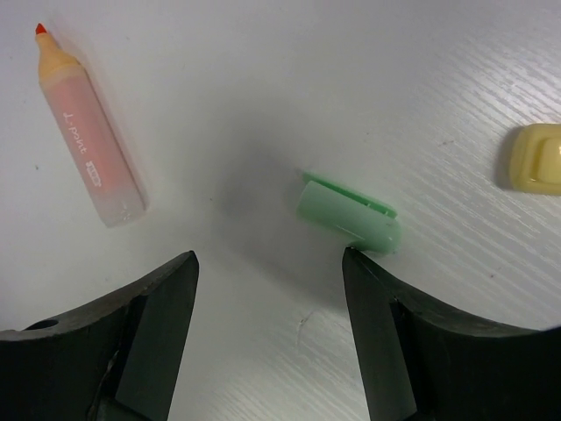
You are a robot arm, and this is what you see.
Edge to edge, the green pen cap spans two centimetres.
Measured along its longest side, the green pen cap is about four centimetres.
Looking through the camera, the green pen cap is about fourteen centimetres away.
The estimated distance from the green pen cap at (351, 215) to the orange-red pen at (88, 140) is thirteen centimetres.
